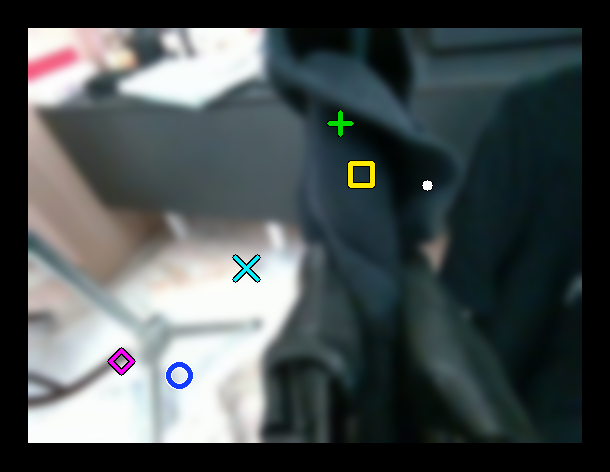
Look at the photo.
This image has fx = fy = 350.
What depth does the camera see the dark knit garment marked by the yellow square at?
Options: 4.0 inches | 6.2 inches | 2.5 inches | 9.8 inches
2.5 inches
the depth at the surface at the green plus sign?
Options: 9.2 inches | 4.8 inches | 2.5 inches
2.5 inches
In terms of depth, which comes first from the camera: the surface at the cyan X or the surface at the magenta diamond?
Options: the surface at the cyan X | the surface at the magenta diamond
the surface at the magenta diamond
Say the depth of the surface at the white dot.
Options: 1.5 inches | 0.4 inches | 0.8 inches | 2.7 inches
2.7 inches
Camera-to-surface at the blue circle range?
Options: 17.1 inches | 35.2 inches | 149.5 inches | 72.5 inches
35.2 inches
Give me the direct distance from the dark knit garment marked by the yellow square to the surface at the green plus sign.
0.4 inches
